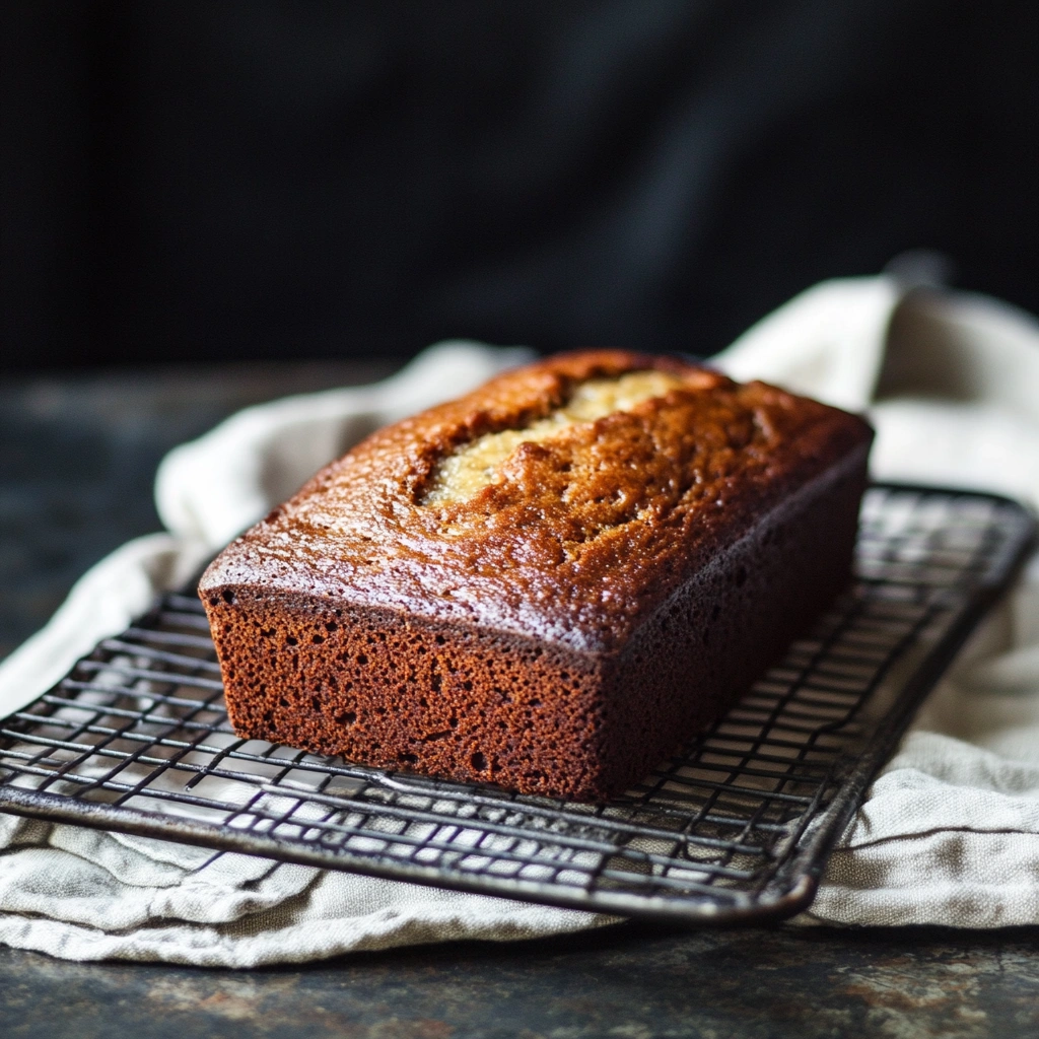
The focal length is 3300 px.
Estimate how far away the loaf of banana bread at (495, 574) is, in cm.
84.4
